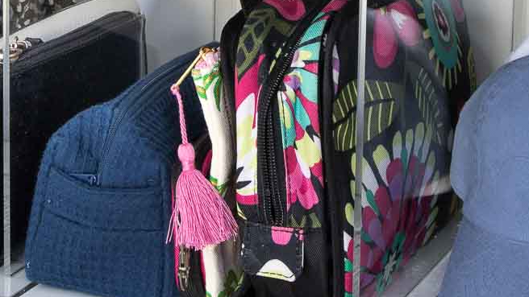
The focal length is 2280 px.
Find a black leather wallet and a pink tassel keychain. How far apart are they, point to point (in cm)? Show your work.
Black leather wallet: at (45, 111), depth ≈ 143.2 cm
Pink tassel keychain: at (197, 195), depth ≈ 134.0 cm
Difference in the image plane ≈ 10.8 cm
Depth difference = 143.2 - 134.0 = 9.2 cm
Straight-line distance = √(difference in the image plane² + depth difference²) = √(10.8² + 9.2²) = 14.2 cm
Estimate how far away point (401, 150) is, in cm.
135.0
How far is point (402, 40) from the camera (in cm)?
133.2
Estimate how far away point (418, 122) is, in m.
1.37
